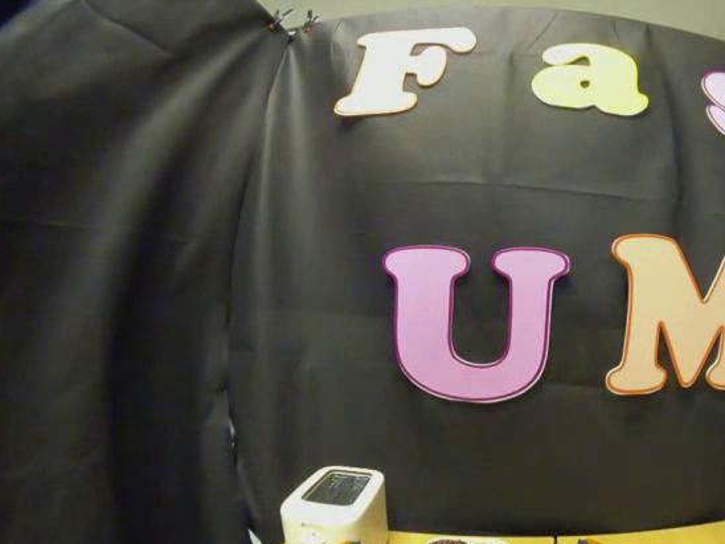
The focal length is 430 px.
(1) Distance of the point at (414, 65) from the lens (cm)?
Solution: approx. 80.6 centimeters
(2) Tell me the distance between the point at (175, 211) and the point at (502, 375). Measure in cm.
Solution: approx. 67.7 centimeters
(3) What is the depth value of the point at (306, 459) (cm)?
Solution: approx. 75.0 centimeters
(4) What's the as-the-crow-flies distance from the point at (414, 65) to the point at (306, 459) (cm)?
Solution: approx. 93.3 centimeters
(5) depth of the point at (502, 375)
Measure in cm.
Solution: approx. 65.4 centimeters
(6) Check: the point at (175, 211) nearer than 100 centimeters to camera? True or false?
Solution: true
